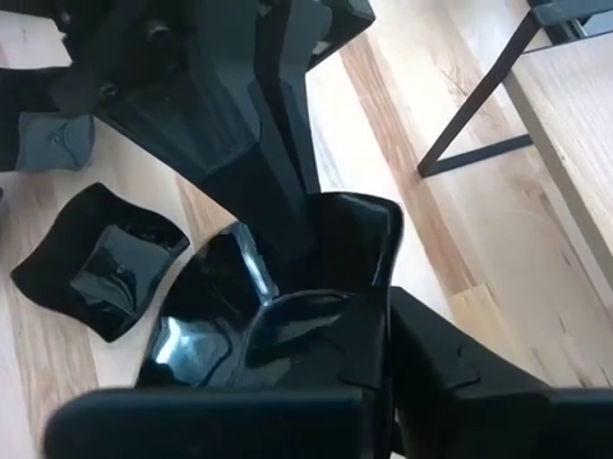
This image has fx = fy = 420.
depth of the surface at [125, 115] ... 12 cm.
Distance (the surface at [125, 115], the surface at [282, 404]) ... 11 cm.
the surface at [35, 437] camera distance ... 29 cm.
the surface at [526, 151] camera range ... 37 cm.
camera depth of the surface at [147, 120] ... 12 cm.
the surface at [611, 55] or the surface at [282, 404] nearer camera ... The surface at [282, 404].
